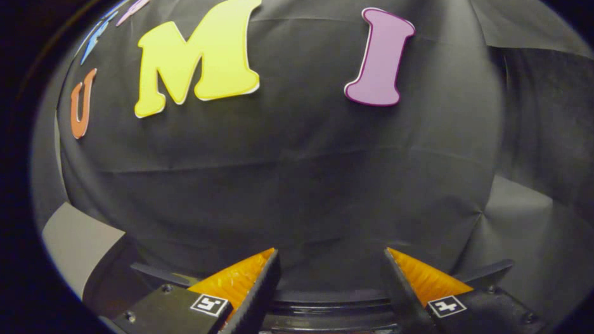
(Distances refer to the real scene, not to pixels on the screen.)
Between point 177,158 and point 214,194, the distance is fifteen centimetres.
The vector from point 192,173 to point 324,54 has a length of forty-four centimetres.
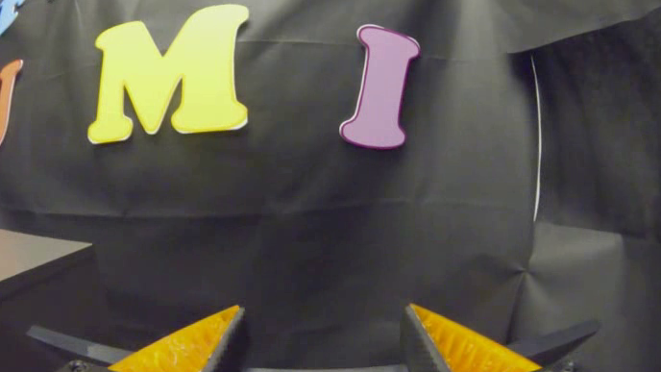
Between point 520,269 and point 342,81, the distance is forty-nine centimetres.
The vector from point 133,247 to point 269,44 has a length of forty-four centimetres.
